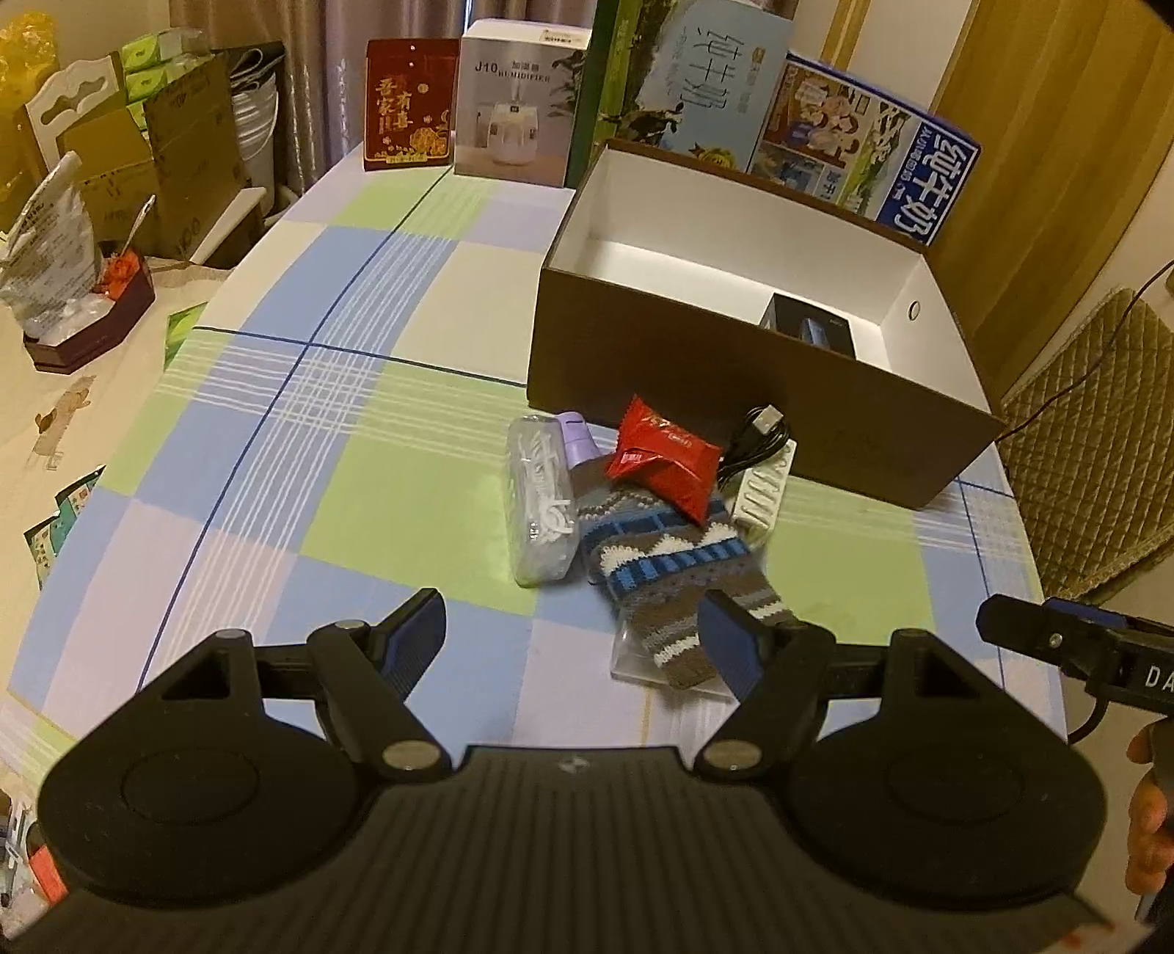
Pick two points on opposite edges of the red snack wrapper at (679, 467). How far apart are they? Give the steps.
Actual size ~ 6.3 cm
Edges: (618, 436), (715, 485)
Size in the image = sqrt((715 - 618)**2 + (485 - 436)**2) = 109 px
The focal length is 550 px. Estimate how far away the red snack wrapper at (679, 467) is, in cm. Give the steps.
Depth = focal length * actual size / size in the image = 550 * 6.3 / 109 = 31.8 cm
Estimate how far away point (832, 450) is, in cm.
36.6
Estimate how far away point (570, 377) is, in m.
0.368
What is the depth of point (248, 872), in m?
0.036
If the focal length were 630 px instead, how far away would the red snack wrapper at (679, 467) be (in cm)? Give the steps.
Depth = focal length * actual size / size in the image = 630 * 6.3 / 109 = 36.4 cm
